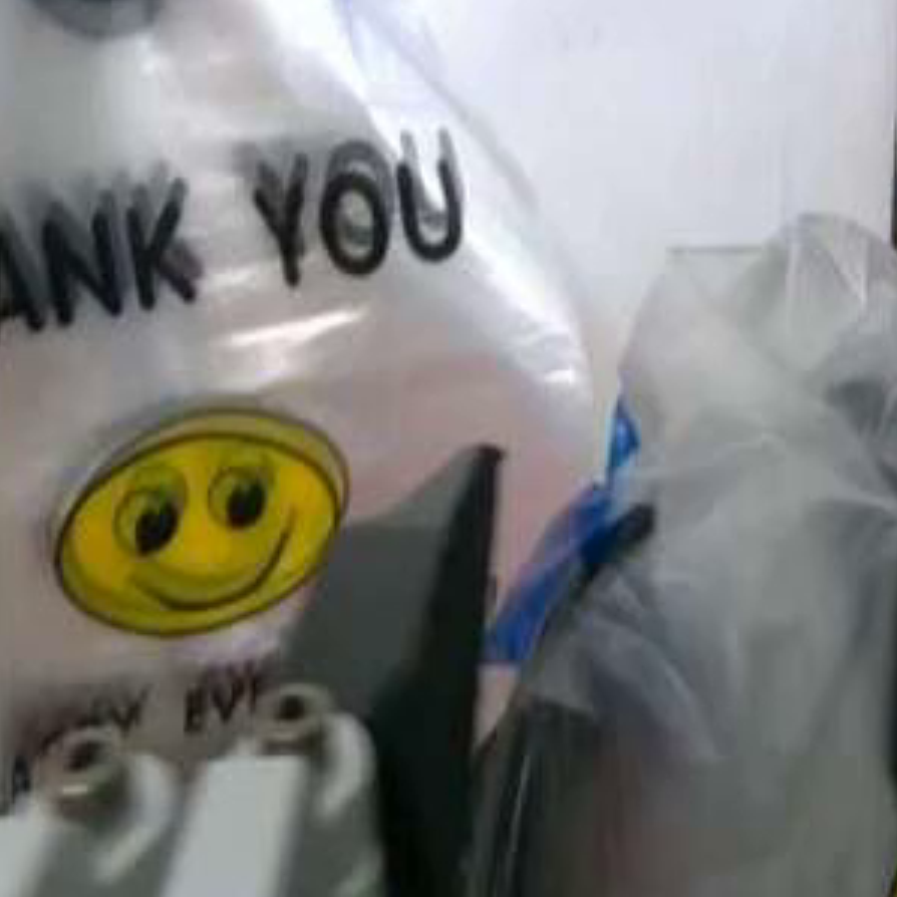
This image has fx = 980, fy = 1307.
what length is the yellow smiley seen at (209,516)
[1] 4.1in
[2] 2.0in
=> [1]
